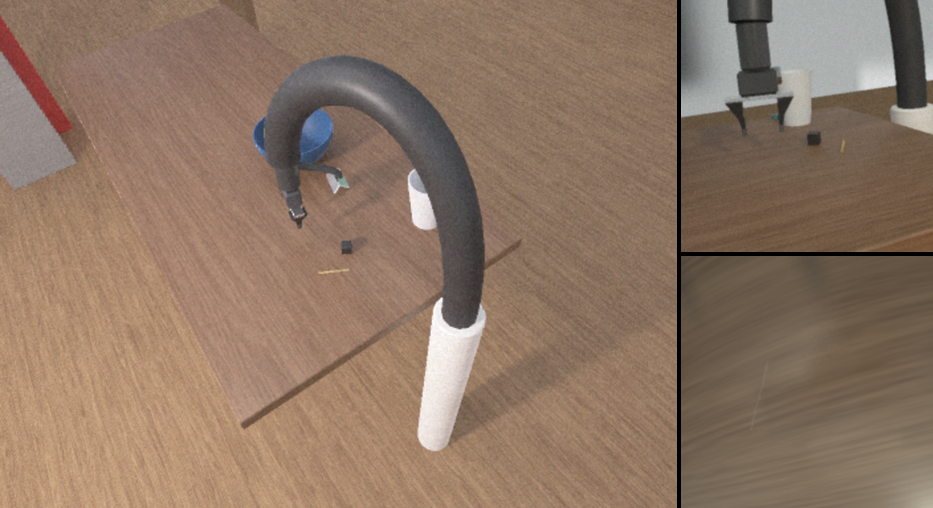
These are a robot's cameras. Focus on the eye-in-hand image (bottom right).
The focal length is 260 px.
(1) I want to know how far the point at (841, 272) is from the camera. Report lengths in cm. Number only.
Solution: 9.9
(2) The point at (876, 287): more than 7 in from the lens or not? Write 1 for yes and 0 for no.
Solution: 0
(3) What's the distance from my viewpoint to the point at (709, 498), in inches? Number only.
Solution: 6.3
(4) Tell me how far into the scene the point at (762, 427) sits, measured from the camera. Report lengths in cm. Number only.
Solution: 13.2
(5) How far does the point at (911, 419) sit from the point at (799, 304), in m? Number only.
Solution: 0.074
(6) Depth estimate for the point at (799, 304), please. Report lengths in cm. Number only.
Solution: 10.7
